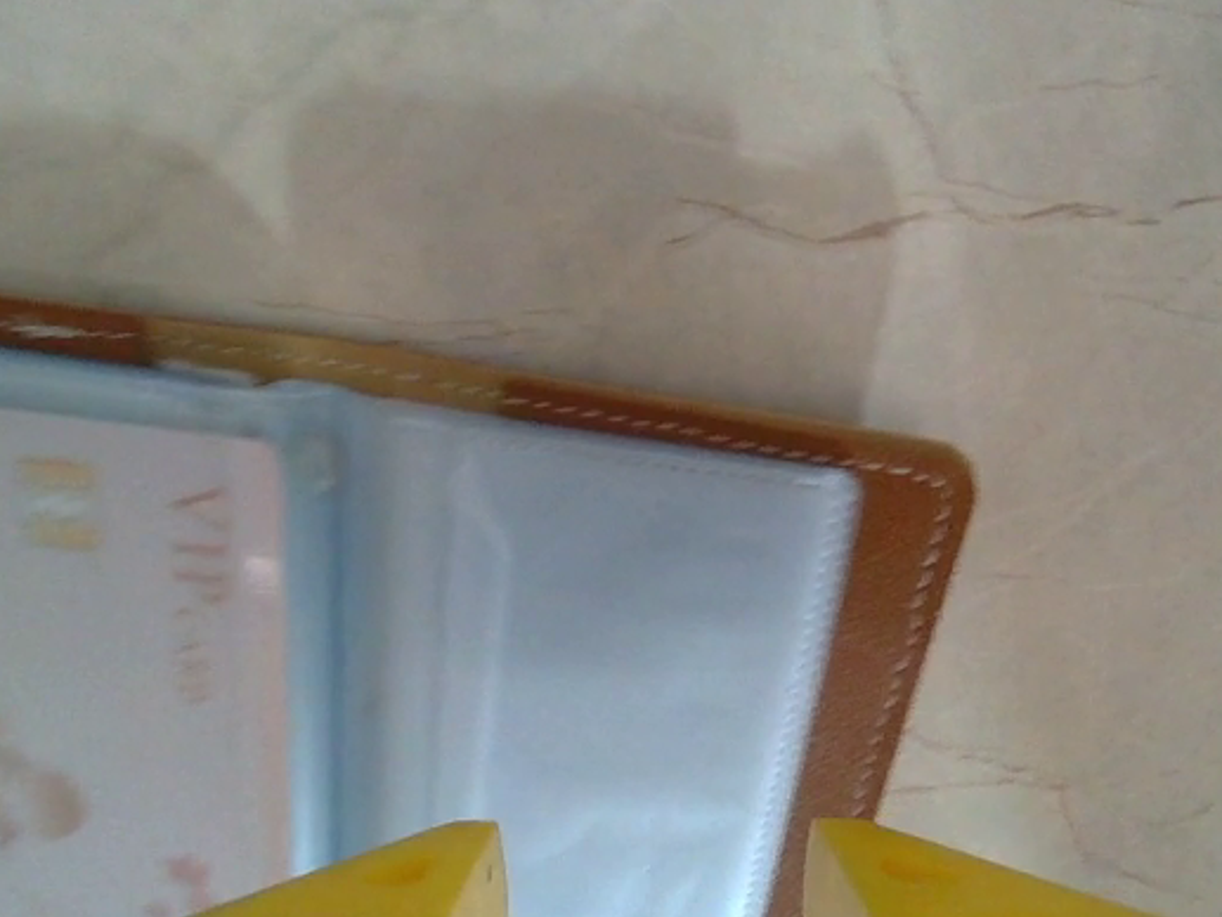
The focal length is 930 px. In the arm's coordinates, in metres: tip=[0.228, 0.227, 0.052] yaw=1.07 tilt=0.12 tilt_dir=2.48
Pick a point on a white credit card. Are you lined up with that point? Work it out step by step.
White credit card: at (91, 599)
Spot straight below the gripper: (647, 703)
Gap right in the picture: about -0.069 m
Gap up in the picture: about 0.018 m
Picture right, in the arm's axes = (cos(yaw), sin(yaw)) = (cos(1.07), sin(1.07)) = (0.480, 0.877)
Picture up, in the arm's axes = (-sin(yaw), cos(yaw)) = (-0.877, 0.480)
Move = gap right * picture right + gap up * picture up = -0.069 * (0.480, 0.877) + 0.018 * (-0.877, 0.480) = (-0.049, -0.052) m
Goal = tip + move = (0.228, 0.227) + (-0.049, -0.052) = (0.179, 0.175) m
Length of the move = sqrt((-0.049)^2 + (-0.052)^2) = 0.071 m
Lined up (within 0.02 m)? 0.071 >= 0.02, so no
